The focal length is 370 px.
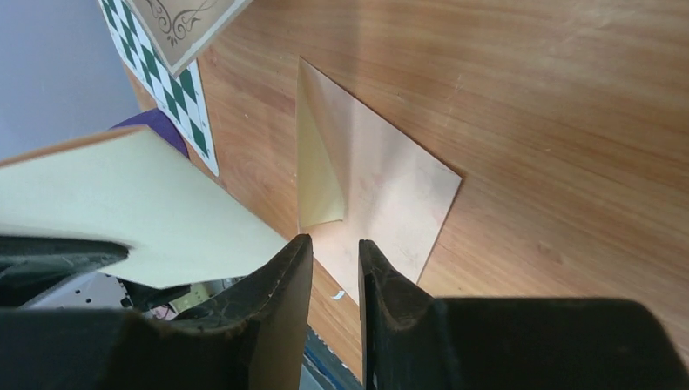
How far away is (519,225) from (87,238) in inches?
6.89

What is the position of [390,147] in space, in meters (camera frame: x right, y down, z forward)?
(0.022, -0.022, 0.174)

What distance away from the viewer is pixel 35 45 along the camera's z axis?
22.85 inches

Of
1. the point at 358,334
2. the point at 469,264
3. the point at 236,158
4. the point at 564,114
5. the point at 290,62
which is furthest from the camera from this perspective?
the point at 236,158

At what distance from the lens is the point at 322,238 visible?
0.914 feet

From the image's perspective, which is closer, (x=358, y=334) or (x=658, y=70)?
(x=658, y=70)

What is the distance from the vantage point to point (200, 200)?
0.450ft

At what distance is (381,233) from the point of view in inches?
8.35

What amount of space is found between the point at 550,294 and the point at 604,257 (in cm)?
2.9

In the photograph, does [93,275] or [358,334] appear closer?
[358,334]

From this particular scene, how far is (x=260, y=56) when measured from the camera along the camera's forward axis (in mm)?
236

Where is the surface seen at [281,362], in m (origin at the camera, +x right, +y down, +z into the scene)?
(-0.015, 0.041, 0.090)

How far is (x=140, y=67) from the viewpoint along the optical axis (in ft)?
1.68

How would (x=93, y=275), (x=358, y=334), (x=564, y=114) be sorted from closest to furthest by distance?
(x=564, y=114)
(x=358, y=334)
(x=93, y=275)

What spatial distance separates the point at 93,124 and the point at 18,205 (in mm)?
660

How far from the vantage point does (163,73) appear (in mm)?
434

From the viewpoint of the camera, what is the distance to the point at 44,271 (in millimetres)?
163

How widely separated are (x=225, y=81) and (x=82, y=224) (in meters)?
0.18

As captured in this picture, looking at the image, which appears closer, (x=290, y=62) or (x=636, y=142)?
(x=636, y=142)

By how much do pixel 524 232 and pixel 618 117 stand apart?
5.2cm

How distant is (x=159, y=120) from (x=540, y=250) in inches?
20.23

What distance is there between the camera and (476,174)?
0.14 m

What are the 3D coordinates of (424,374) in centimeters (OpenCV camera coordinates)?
(0.9, 2.0, 4.1)
